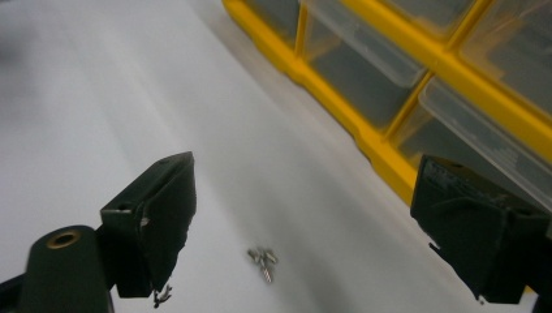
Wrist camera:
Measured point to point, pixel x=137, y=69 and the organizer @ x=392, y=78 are 10 in apart.
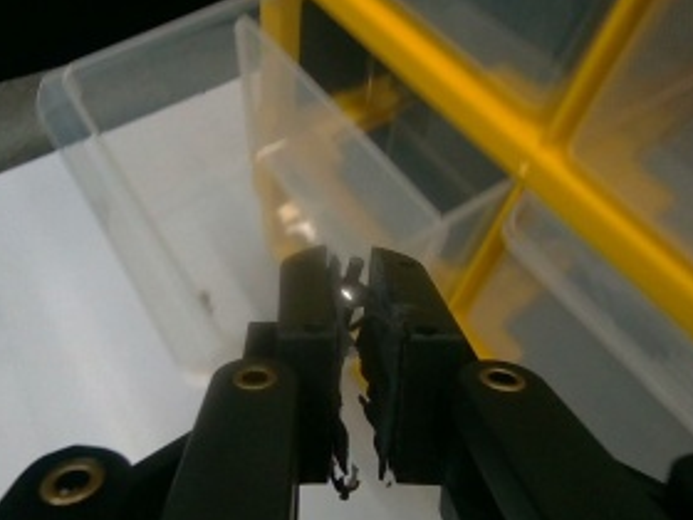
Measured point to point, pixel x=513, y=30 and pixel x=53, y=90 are 6 in apart.
